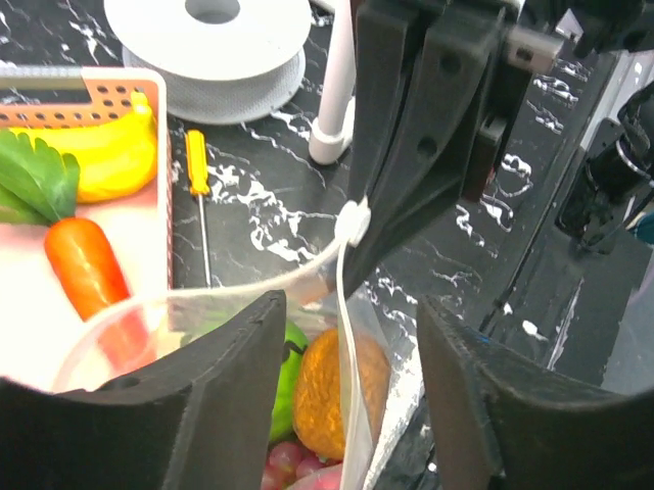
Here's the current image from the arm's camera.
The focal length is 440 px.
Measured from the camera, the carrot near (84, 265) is 352 mm away.
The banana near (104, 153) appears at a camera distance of 392 mm.
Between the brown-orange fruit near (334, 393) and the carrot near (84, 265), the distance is 240 mm.
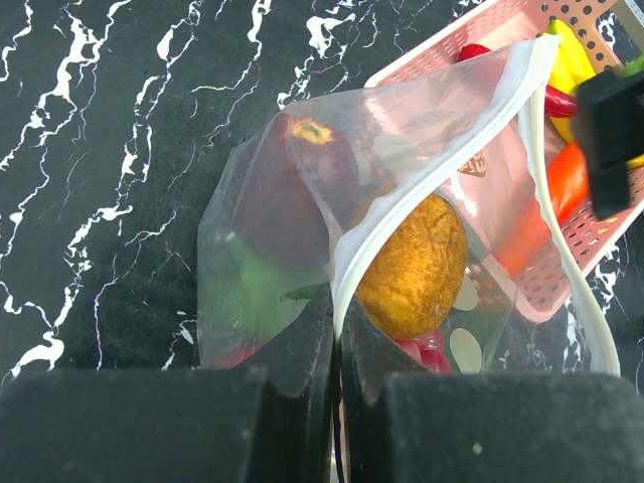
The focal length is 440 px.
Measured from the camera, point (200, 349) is 310 mm away.
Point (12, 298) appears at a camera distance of 289 mm.
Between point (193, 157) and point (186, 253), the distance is 73 mm.
